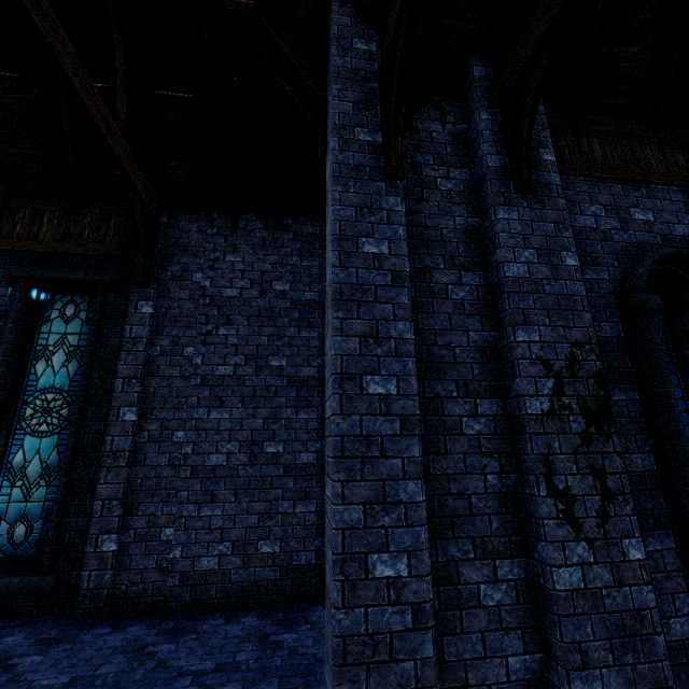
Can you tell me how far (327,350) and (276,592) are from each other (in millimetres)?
4319

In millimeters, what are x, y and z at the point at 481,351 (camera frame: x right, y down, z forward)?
(1519, 77, 3812)

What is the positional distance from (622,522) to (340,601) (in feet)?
8.81

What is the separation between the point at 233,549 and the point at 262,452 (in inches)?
60.2

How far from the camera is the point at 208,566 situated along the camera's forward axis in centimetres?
543

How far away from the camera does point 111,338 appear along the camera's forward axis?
21.0 ft

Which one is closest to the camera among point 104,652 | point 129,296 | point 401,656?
point 401,656

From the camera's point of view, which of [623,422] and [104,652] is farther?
[104,652]

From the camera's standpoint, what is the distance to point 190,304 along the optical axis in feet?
21.5

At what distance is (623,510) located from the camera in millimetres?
3234

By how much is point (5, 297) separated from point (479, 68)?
28.6 feet

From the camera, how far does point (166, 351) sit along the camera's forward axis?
6.26 meters

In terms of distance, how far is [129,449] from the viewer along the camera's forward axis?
18.6ft

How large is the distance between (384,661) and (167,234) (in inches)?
291

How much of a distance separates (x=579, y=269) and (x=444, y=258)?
1551 millimetres

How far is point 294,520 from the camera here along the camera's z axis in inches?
228

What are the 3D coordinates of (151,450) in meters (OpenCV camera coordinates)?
(-3.24, 1.78, 5.78)

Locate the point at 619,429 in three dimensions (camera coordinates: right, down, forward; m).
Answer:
(3.02, 0.93, 3.78)

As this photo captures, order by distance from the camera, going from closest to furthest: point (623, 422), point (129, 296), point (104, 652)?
point (623, 422) → point (104, 652) → point (129, 296)

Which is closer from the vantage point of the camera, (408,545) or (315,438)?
(408,545)

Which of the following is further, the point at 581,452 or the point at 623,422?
the point at 623,422

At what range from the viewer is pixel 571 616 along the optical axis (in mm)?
2914

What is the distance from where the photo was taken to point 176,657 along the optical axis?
408cm
